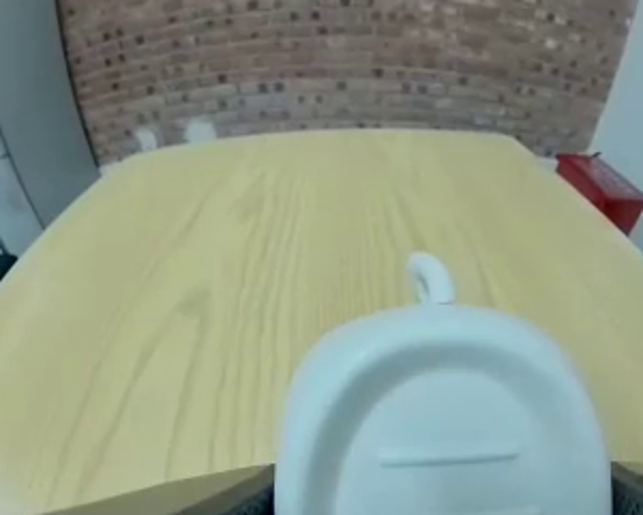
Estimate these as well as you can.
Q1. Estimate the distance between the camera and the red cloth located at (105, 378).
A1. No red cloth in view, so I can't say.

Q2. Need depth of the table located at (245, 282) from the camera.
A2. 0.231m.

